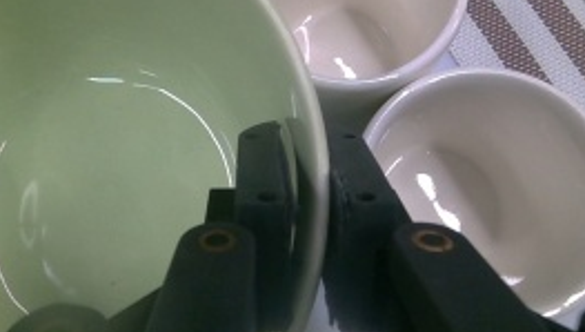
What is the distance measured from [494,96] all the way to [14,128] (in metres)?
0.15

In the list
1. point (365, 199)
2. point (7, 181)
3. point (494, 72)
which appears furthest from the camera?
point (7, 181)

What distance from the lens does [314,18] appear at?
0.19 m

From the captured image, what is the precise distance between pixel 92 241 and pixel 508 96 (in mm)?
134

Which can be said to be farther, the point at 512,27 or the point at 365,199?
the point at 512,27

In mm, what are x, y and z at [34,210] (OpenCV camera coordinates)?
(-88, 15, 158)

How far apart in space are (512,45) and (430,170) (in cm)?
6.2

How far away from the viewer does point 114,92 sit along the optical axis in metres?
0.16

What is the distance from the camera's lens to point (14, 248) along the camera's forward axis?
15.7 centimetres

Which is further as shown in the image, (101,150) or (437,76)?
(101,150)

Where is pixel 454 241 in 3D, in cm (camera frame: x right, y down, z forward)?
(2.3, 1.0, 7.1)

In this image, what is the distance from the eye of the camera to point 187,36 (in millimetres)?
128

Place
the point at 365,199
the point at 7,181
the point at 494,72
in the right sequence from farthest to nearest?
the point at 7,181
the point at 494,72
the point at 365,199

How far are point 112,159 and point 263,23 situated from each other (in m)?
0.09

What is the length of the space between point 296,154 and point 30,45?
0.331 feet

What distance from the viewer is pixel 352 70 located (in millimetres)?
189

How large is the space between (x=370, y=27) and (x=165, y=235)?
0.11m

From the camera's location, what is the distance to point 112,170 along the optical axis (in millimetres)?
160

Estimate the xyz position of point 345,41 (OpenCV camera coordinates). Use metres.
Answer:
(0.021, -0.050, 0.191)

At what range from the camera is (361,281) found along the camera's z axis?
0.264ft

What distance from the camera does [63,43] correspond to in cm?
14.5

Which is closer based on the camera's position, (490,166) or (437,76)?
(437,76)

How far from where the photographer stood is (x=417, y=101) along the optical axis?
0.420 ft
